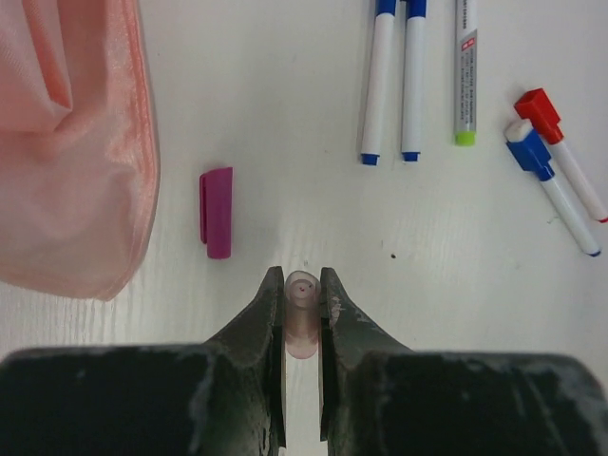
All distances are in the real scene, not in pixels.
| range pixel (557, 220) to pixel (70, 41) | 28 centimetres |
| est. distance pixel (488, 320) to pixel (66, 375) | 24 centimetres |
| lens-to-pixel (66, 375) distance | 3 centimetres |
| depth to pixel (233, 378) | 4 centimetres |
